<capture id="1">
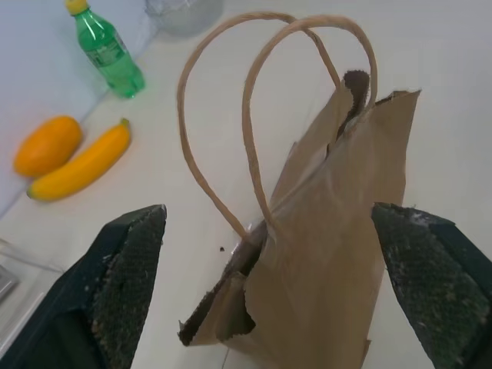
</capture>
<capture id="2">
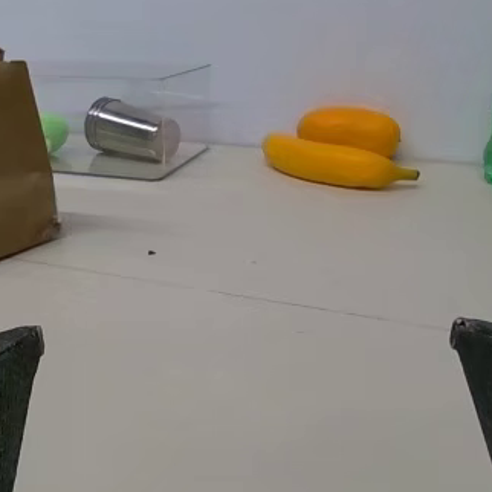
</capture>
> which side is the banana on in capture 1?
left
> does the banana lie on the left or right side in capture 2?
right
